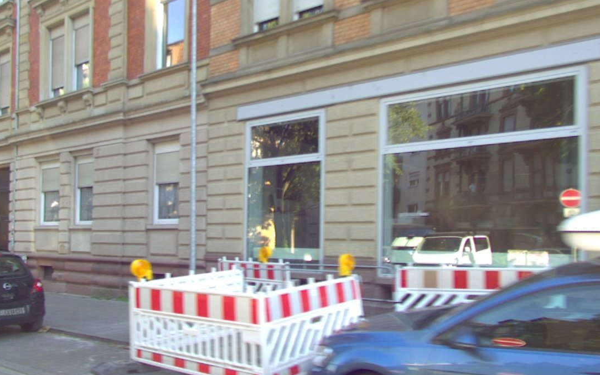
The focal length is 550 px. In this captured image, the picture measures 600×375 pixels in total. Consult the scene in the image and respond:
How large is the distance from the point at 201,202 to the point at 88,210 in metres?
4.59

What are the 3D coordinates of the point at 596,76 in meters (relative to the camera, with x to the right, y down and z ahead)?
(3.88, -1.42, 8.17)

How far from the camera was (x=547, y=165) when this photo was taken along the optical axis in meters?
13.3

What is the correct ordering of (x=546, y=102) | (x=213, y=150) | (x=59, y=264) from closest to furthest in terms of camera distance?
(x=546, y=102) < (x=213, y=150) < (x=59, y=264)

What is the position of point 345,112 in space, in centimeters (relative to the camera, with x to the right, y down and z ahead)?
(77, -129, 1016)

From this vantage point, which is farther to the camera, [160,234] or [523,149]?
[523,149]

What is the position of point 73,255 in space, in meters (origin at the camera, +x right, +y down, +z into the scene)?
(-6.28, 1.82, 14.54)

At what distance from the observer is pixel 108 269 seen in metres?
13.4

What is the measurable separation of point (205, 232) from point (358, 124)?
4.11m

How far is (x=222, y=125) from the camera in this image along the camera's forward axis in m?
11.8

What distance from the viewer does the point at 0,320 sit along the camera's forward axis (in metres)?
8.21

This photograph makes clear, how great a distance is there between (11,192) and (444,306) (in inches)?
615

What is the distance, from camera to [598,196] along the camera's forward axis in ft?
26.4

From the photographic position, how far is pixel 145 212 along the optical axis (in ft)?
42.7

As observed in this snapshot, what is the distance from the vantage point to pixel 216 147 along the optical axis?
11.8 m

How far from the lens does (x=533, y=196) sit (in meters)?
13.4

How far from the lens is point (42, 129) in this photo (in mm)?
15257

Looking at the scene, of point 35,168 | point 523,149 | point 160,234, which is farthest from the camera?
point 35,168

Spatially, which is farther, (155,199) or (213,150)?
(155,199)

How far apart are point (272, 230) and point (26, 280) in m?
5.60

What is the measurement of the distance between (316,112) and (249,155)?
1715 millimetres

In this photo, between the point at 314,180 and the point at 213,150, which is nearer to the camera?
the point at 213,150

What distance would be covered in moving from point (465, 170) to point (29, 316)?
10.5m
